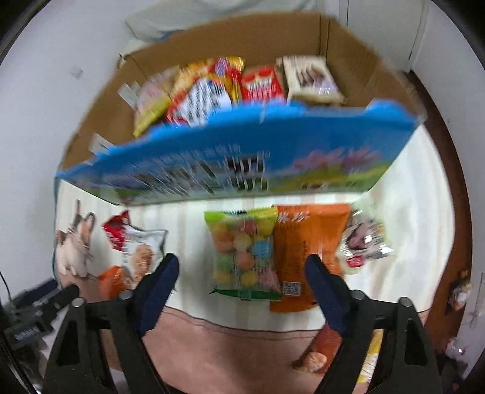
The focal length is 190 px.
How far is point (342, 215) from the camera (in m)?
0.162
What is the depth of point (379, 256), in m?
0.143
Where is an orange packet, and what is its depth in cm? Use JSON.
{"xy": [305, 230], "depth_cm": 17.0}
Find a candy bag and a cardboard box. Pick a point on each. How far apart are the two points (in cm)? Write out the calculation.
Candy bag: pixel (245, 274), depth ~ 17.8 cm
Cardboard box: pixel (239, 155), depth ~ 12.0 cm
Difference across the image ~ 10.1 cm
Depth difference = 17.8 - 12.0 = 5.8 cm
Distance = sqrt(difference across the image**2 + depth difference**2) = sqrt(10.1**2 + 5.8**2) = 11.6 cm
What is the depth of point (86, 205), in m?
0.277
